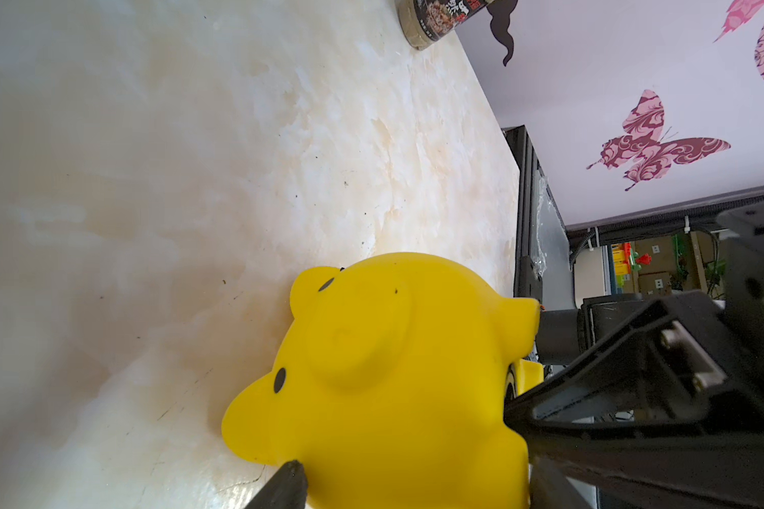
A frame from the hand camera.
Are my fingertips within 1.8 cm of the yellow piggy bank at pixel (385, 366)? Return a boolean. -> False
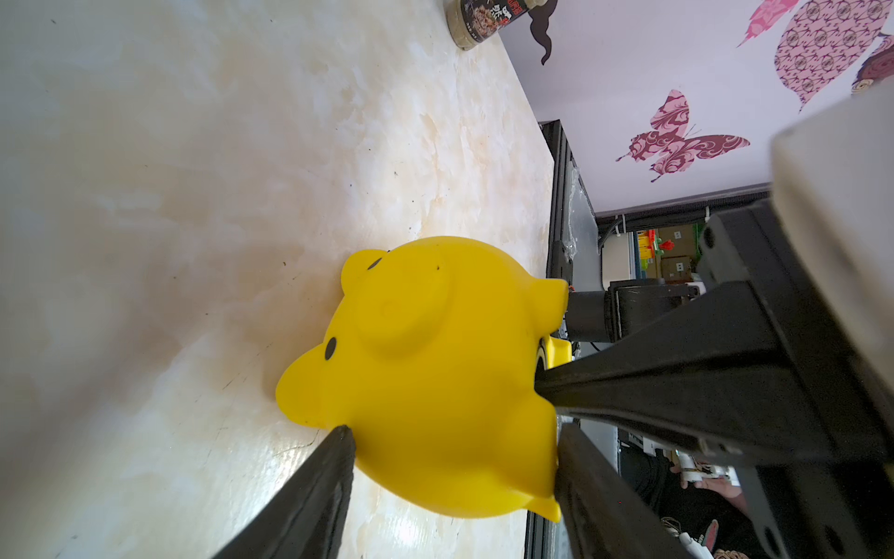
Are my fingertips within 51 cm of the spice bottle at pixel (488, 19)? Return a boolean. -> True
